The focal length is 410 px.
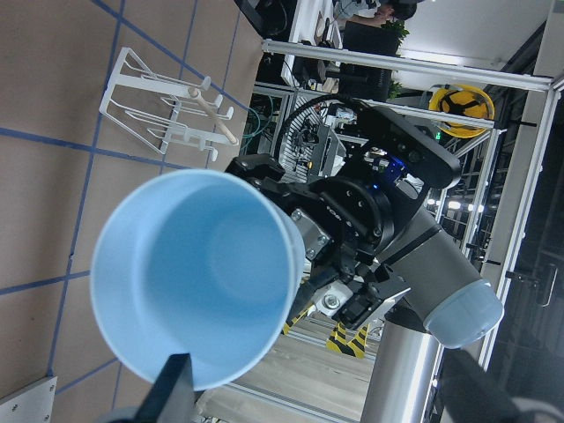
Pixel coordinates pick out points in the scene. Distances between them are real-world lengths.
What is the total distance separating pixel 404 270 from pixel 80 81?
59.6cm

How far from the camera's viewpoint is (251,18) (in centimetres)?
125.9

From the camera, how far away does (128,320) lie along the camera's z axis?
0.496 ft

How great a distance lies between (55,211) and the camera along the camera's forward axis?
2.255ft

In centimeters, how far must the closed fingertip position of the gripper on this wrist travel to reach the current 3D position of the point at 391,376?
33.2

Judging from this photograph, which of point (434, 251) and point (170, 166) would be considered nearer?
point (434, 251)

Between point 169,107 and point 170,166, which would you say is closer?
point 169,107

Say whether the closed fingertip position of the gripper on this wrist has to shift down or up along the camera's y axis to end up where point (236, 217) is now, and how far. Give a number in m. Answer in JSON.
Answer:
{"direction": "up", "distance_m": 0.055}

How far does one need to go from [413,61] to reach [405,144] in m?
1.178

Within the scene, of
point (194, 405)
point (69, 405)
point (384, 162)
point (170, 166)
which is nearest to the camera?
point (194, 405)

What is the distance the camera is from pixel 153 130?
35.55 inches

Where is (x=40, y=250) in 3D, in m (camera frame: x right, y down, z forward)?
(-0.403, 0.062, 0.676)

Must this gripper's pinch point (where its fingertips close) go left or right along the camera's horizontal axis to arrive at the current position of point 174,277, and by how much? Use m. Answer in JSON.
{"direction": "left", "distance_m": 0.062}

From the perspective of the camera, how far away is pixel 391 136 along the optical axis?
29.9 centimetres

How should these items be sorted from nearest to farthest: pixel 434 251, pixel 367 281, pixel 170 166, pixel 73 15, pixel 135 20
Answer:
1. pixel 367 281
2. pixel 434 251
3. pixel 73 15
4. pixel 135 20
5. pixel 170 166

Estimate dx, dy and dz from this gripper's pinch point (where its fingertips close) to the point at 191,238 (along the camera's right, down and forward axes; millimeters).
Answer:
(-56, -46, 33)

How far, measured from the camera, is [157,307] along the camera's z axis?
0.560ft

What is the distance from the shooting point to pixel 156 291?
0.571 ft

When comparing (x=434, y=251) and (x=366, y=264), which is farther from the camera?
(x=434, y=251)

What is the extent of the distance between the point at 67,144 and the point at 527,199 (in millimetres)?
1253

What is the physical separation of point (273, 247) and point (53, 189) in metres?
0.595

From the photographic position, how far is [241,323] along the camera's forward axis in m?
0.188

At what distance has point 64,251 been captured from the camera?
28.78 inches

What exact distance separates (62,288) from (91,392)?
0.309m

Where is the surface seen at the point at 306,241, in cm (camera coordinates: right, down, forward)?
(1.4, 1.8, 25.9)

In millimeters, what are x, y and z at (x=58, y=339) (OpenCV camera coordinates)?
(-424, 238, 767)

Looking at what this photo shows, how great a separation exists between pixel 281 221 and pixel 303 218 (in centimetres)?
11.9
